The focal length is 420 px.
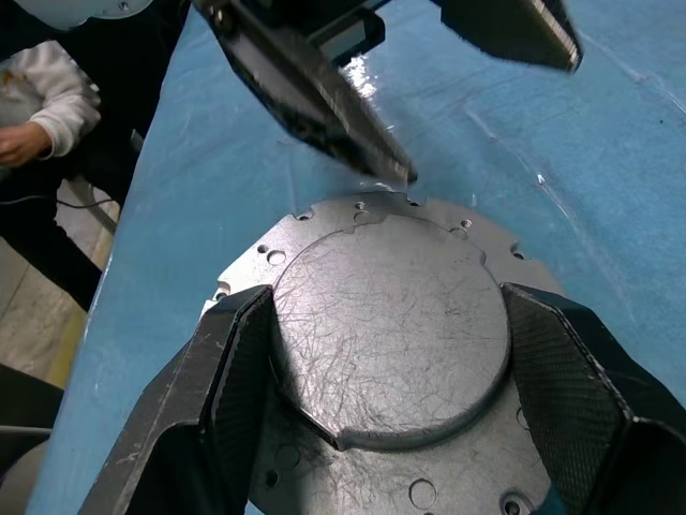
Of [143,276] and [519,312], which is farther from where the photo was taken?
[143,276]

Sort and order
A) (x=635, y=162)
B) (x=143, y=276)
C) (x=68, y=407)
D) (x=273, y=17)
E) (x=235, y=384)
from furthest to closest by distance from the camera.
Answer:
(x=143, y=276)
(x=68, y=407)
(x=635, y=162)
(x=273, y=17)
(x=235, y=384)

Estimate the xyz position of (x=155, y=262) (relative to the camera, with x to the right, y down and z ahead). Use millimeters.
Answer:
(-108, 1, 249)

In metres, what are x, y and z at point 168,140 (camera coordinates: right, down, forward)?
(-0.144, -0.102, 0.356)

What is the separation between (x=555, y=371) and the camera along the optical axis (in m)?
0.075

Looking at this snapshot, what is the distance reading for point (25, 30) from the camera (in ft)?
0.664

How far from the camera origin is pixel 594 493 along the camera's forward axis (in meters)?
0.064

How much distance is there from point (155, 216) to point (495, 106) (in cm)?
22.1

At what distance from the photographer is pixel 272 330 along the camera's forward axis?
0.095m

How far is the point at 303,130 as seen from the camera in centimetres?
11.4

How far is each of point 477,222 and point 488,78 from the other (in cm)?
16.2

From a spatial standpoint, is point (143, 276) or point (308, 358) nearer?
point (308, 358)

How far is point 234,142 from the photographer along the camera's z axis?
30.6 centimetres

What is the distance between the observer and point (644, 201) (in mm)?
157

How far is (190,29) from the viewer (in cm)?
54.7

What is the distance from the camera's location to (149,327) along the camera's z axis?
0.214 metres

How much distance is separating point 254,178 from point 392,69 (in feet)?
0.402

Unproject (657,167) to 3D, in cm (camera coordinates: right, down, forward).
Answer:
(12.4, -3.6, 16.4)

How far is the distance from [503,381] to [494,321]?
0.013 metres

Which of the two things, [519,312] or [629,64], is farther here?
[629,64]

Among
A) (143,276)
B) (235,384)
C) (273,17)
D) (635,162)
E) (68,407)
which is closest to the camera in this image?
(235,384)

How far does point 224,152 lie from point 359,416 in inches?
10.25
